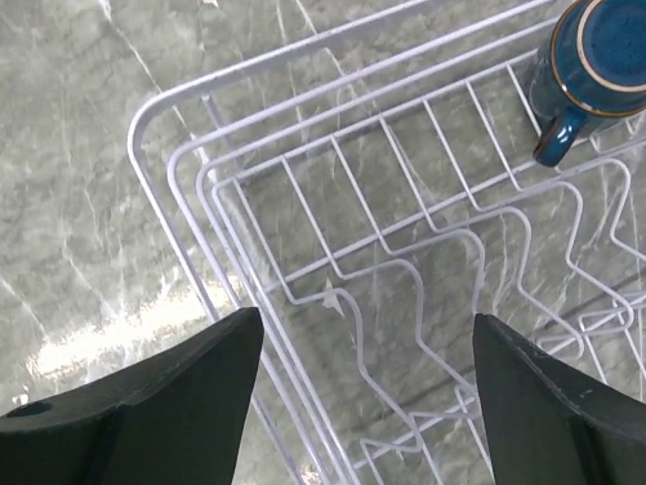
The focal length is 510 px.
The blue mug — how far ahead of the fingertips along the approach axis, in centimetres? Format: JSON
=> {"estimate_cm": 14.7}
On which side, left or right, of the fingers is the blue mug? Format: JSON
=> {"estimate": "right"}
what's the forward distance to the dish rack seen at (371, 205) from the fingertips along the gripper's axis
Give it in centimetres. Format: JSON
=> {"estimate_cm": 14.6}
